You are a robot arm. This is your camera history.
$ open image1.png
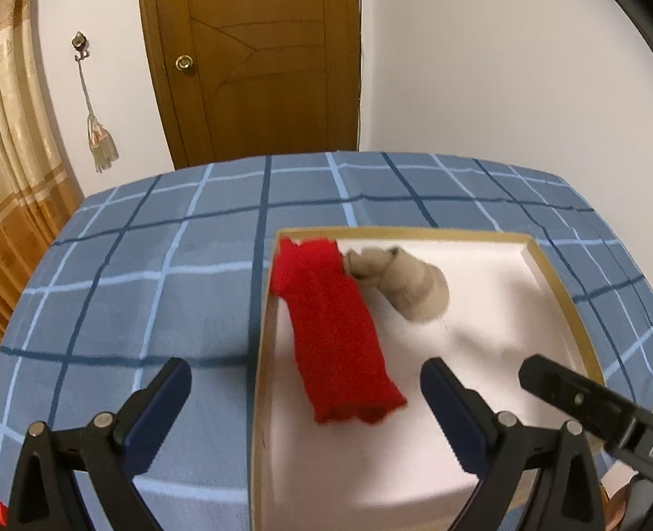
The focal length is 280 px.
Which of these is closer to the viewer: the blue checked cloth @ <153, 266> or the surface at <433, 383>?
surface at <433, 383>
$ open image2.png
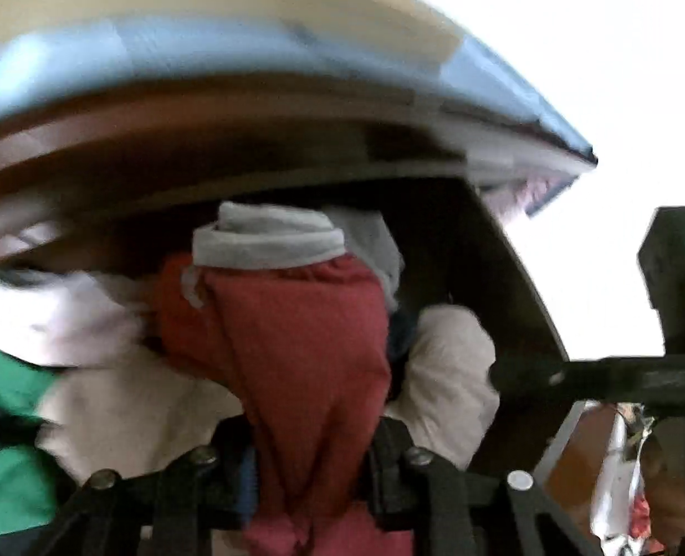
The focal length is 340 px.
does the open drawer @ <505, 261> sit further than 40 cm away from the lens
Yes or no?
no
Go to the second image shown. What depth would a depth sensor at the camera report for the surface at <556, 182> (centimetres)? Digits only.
52.9
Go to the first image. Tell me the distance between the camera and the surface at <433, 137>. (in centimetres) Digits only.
97.5
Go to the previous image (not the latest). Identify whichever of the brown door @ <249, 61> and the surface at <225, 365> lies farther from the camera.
brown door @ <249, 61>
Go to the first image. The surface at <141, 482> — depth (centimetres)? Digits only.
12.1
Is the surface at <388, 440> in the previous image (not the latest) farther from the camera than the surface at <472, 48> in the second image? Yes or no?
no
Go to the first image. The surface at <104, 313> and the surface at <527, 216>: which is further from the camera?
surface at <527, 216>
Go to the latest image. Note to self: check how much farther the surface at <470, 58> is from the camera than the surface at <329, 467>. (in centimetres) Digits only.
19.7
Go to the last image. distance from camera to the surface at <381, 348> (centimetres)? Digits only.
9.7
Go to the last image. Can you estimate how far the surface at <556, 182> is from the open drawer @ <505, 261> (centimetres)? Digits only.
43.1
